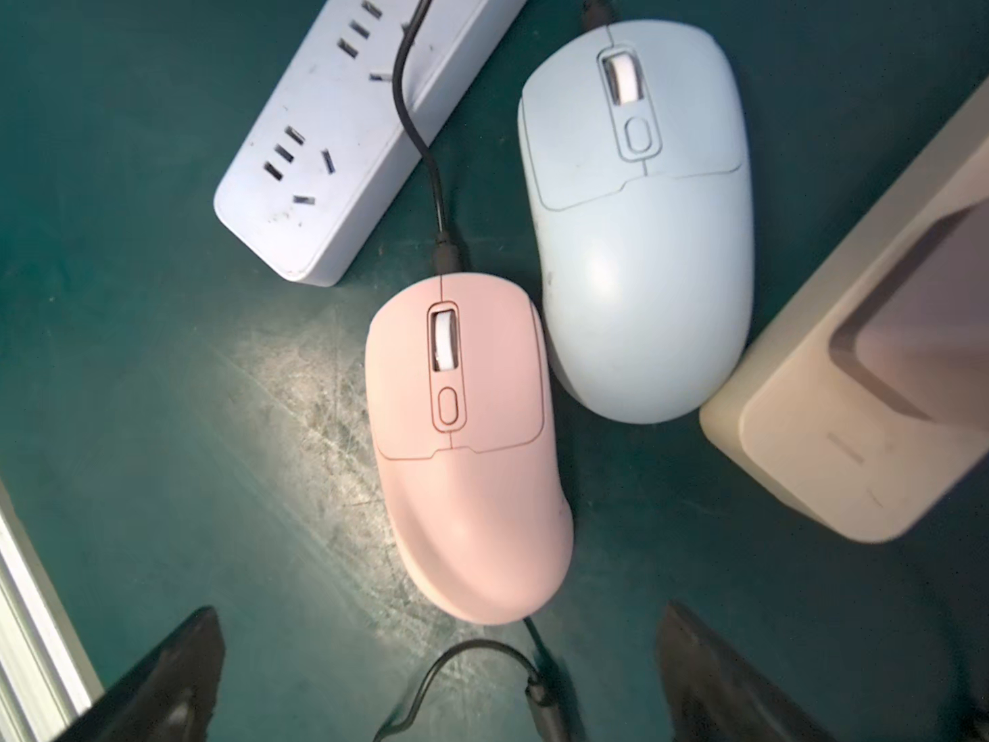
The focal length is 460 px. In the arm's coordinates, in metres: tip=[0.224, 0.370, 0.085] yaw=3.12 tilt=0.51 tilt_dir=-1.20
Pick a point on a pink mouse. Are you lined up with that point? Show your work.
Pink mouse: pixel (464, 451)
Spot straight below the gripper: (456, 578)
Offset right in the picture ≈ 0.002 m
Offset up in the picture ≈ 0.034 m
Picture right, in the arm's axes = (cos(yaw), sin(yaw)) = (cos(3.12), sin(3.12)) = (-1.000, 0.022)
Picture up, in the arm's axes = (-sin(yaw), cos(yaw)) = (-0.022, -1.000)
Move = offset right × picture right + offset up × picture up = 0.002 × (-1.000, 0.022) + 0.034 × (-0.022, -1.000) = (-0.003, -0.034) m
Target = tip + move = (0.224, 0.370) + (-0.003, -0.034) = (0.221, 0.336) m
Distance to move = √((-0.003)² + (-0.034)²) = 0.034 m
Lined up (within 0.02 m)? 0.034 ≥ 0.02, so no
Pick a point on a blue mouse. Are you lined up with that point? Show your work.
Blue mouse: pixel (639, 245)
Spot straight below the gripper: (456, 578)
Offset right in the picture ≈ 0.048 m
Offset up in the picture ≈ 0.086 m
Picture right, in the arm's axes = (cos(yaw), sin(yaw)) = (cos(3.12), sin(3.12)) = (-1.000, 0.022)
Picture up, in the arm's axes = (-sin(yaw), cos(yaw)) = (-0.022, -1.000)
Move = offset right × picture right + offset up × picture up = 0.048 × (-1.000, 0.022) + 0.086 × (-0.022, -1.000) = (-0.050, -0.085) m
Target = tip + move = (0.224, 0.370) + (-0.050, -0.085) = (0.174, 0.285) m
Distance to move = √((-0.050)² + (-0.085)²) = 0.099 m
Lined up (within 0.02 m)? 0.099 ≥ 0.02, so no
